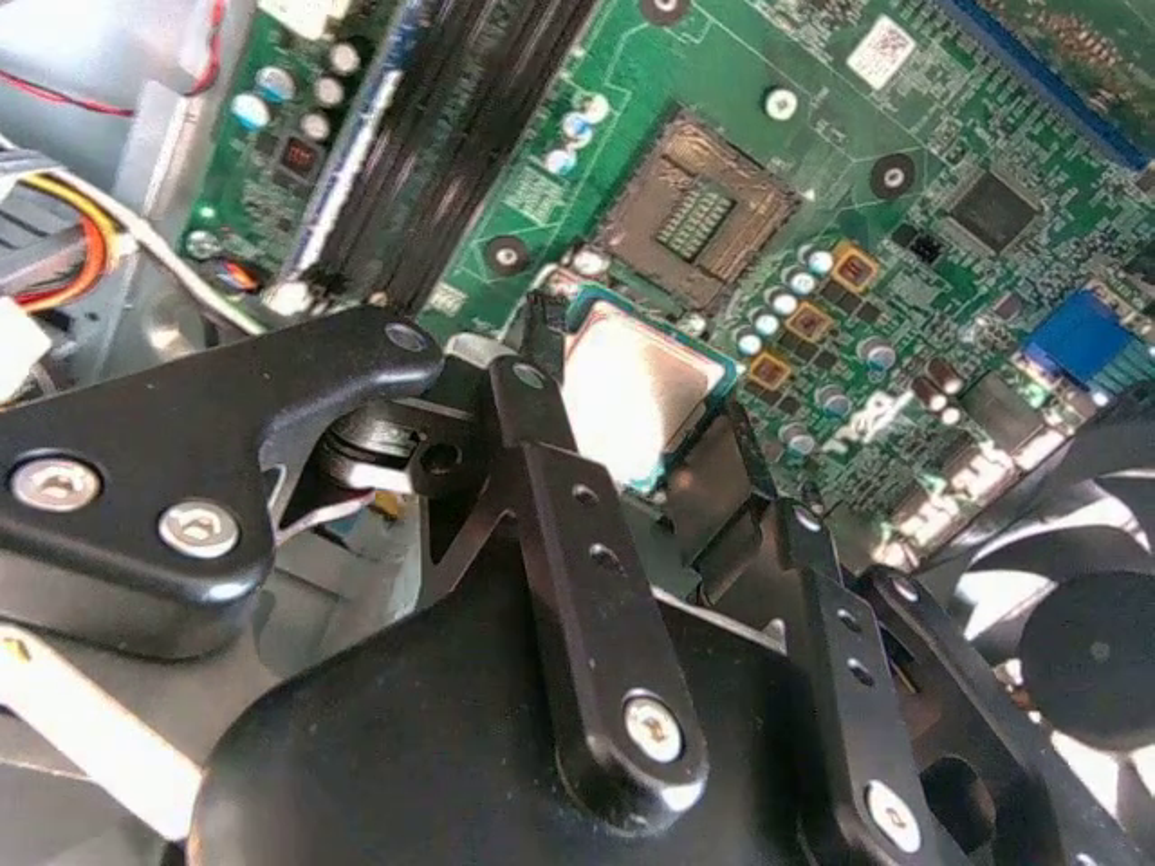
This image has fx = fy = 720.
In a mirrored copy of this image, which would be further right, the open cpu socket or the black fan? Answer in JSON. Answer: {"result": "the open cpu socket"}
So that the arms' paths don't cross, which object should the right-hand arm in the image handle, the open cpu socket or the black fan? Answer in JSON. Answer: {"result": "the black fan"}
